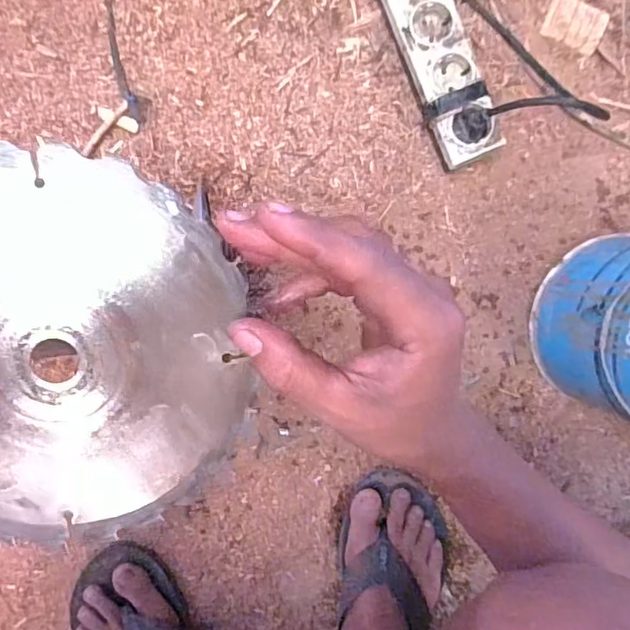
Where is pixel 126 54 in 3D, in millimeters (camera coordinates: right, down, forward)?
(-203, -277, 609)

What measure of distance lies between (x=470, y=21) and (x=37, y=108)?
47.7cm

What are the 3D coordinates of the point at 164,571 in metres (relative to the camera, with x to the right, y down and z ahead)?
(-0.159, 0.271, 0.570)

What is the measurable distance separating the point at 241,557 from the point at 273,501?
7.1 cm

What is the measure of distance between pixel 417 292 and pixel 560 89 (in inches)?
20.79

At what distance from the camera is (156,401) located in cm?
24.3

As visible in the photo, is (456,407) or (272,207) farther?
(456,407)

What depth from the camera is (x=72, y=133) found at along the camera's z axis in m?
0.59

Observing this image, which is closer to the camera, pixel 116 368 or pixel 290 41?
pixel 116 368

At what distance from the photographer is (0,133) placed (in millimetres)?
590

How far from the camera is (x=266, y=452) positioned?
0.57 m

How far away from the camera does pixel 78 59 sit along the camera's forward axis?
1.978ft

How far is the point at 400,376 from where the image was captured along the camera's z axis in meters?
0.23

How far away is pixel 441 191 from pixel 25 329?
0.50m

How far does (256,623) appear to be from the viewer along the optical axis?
58.3cm

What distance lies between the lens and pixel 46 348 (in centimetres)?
23.0

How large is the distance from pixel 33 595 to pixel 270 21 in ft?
2.18

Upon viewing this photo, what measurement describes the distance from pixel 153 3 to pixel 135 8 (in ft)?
0.07

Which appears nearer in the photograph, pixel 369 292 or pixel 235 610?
pixel 369 292

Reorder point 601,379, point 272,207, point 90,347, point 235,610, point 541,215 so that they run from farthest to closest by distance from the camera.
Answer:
point 541,215
point 235,610
point 601,379
point 90,347
point 272,207

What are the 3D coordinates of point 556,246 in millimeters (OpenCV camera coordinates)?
(266, -75, 647)

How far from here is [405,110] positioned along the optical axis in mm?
636

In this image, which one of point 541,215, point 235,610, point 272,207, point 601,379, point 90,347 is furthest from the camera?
point 541,215
